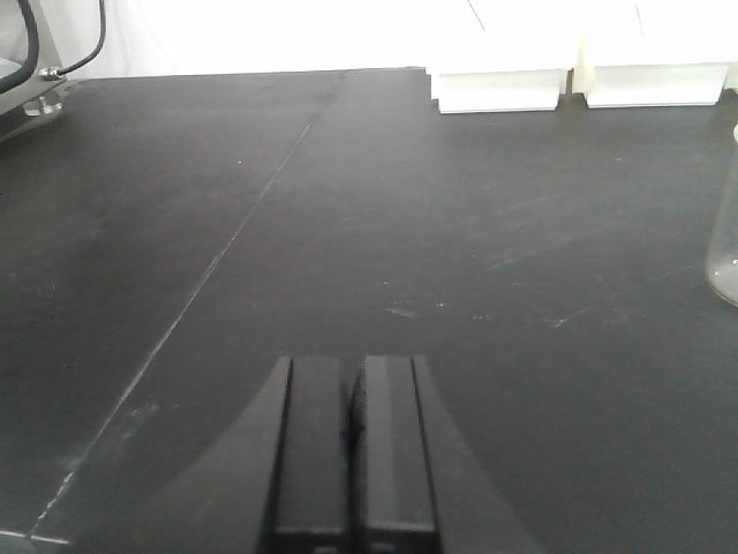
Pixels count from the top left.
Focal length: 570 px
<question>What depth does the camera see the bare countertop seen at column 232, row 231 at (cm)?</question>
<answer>47.0</answer>
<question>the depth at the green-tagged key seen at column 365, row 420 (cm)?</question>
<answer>not in view</answer>
